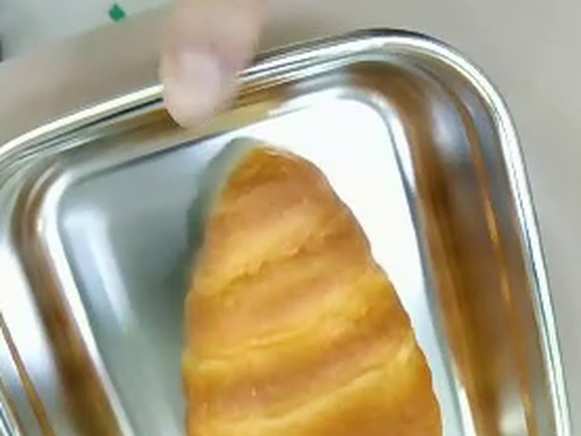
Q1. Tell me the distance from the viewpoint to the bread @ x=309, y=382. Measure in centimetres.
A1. It's 17.2 cm away.

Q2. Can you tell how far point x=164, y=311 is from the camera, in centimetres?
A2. That's 21.4 cm.

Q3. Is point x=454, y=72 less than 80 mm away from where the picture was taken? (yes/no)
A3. No

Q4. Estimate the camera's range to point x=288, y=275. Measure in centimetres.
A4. Somewhere near 17.3 cm.

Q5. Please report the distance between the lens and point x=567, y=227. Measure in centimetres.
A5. Roughly 22.3 cm.

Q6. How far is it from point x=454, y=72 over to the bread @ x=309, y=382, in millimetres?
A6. It comes to 77 mm.

